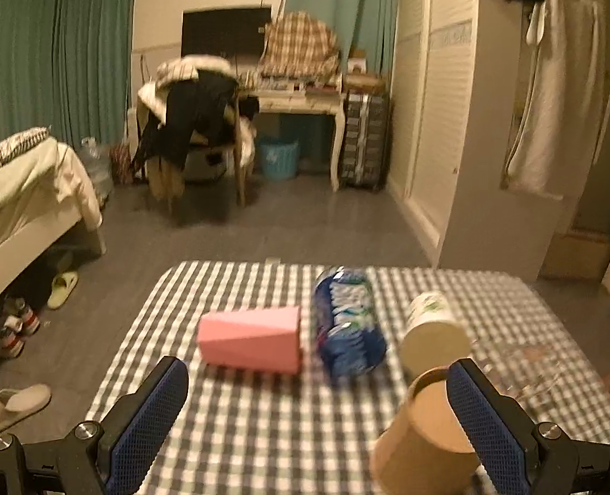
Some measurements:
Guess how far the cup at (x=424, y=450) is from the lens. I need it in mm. approx. 163 mm
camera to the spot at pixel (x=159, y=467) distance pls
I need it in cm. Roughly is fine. approx. 20 cm
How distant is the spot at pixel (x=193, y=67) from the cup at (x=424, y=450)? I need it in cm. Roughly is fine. approx. 169 cm
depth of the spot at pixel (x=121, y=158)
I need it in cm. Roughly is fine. approx. 237 cm
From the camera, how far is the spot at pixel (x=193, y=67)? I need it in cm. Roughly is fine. approx. 138 cm
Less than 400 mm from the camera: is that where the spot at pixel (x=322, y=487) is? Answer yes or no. yes
